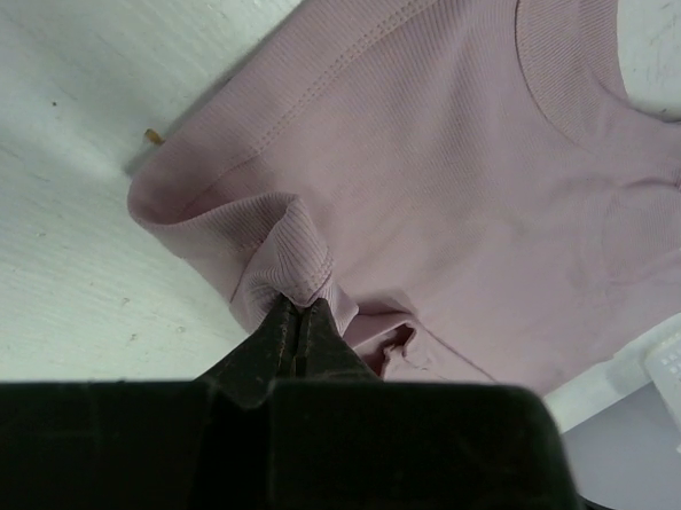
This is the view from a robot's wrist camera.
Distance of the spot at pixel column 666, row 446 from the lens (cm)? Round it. 74 centimeters
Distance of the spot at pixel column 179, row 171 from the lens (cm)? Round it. 16 centimeters
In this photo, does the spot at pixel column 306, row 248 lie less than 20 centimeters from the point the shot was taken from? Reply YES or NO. YES
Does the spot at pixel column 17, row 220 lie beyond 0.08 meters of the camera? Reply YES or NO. YES
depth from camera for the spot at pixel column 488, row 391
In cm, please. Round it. 3 centimeters
